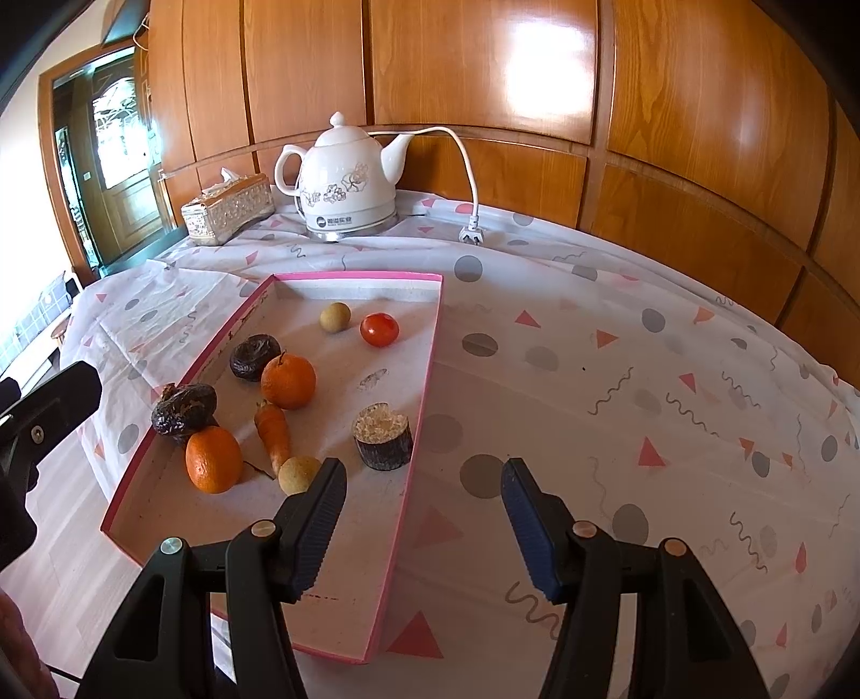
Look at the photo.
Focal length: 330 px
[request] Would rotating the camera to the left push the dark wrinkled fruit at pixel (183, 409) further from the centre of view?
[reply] no
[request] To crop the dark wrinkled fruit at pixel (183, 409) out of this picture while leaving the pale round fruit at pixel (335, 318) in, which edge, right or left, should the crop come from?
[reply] left
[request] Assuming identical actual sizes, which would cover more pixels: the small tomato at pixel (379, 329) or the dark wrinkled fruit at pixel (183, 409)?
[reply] the dark wrinkled fruit
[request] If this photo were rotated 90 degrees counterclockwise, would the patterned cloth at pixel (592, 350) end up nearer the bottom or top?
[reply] top
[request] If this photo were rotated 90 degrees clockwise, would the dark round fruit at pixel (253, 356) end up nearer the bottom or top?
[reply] top
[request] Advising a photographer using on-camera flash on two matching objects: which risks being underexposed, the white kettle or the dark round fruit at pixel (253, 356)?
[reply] the white kettle
